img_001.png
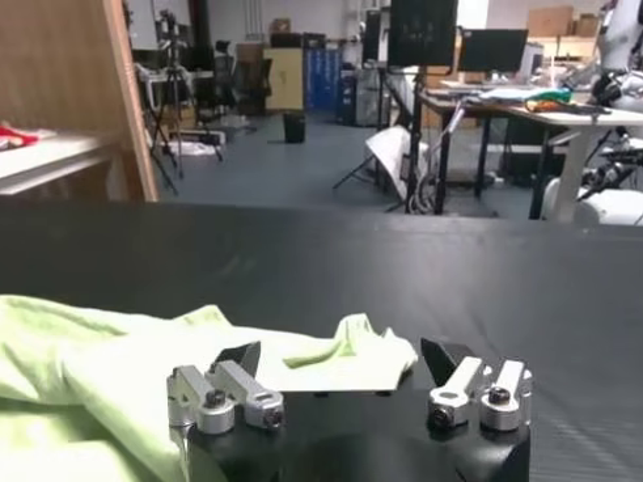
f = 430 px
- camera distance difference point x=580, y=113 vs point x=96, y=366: 1.1 m
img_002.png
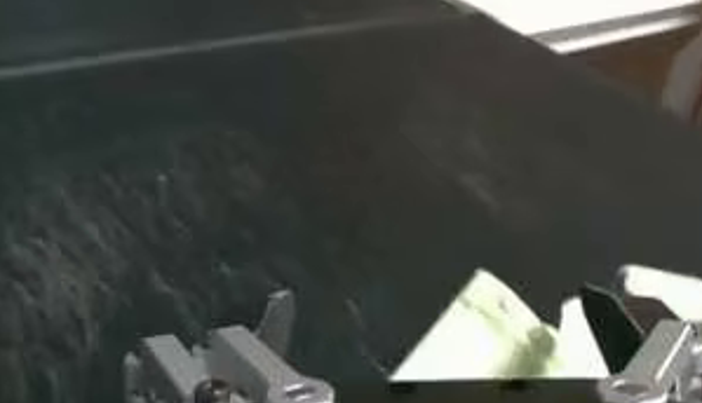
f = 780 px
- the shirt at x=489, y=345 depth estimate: 0.3 m
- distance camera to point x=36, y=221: 0.4 m
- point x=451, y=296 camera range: 0.3 m
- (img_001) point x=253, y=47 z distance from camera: 7.0 m
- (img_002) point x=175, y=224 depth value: 0.4 m
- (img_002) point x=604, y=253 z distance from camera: 0.4 m
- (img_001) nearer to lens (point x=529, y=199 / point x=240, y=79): point x=529, y=199
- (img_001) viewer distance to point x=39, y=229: 0.5 m
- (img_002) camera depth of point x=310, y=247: 0.4 m
